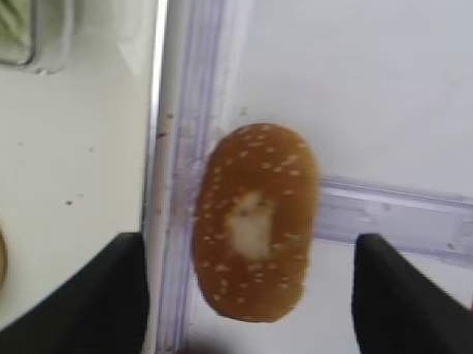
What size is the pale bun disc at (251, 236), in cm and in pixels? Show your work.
Real size ≈ 8.0 cm
Endpoints: (240, 319), (268, 123)
Size in pixels = √((268 - 240)² + (319 - 123)²) = 198 px
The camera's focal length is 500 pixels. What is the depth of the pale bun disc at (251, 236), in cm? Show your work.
Distance = focal length · real size / size in pixels = 500 · 8.0 / 198 = 20.2 cm
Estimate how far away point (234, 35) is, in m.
0.241
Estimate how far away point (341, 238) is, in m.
0.270
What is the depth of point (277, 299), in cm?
19.5
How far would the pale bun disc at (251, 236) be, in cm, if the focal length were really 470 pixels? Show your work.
Distance = focal length · real size / size in pixels = 470 · 8.0 / 198 = 19.0 cm
